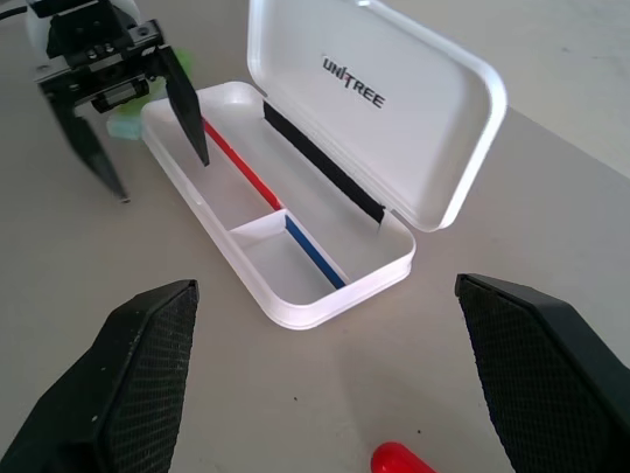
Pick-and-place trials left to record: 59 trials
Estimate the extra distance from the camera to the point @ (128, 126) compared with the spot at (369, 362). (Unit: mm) Around 94 millimeters
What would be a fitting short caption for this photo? Robot gripper by an open case
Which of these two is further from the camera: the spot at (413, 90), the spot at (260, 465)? The spot at (413, 90)
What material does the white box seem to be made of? Plastic
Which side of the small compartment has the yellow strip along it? The strip along the small compartment isn't yellow; it is blue, and it runs along the side nearer the lid.
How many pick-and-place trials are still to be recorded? There are 59 trials still to be recorded.
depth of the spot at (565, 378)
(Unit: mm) Around 66 millimeters
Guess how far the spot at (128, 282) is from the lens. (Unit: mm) Around 239 millimeters
